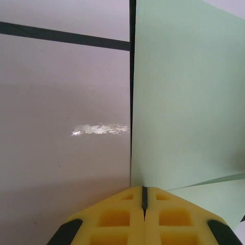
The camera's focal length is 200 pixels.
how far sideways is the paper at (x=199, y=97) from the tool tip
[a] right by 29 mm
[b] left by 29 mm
[a] right by 29 mm
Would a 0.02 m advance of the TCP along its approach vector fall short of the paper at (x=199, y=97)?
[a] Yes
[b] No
[a] Yes
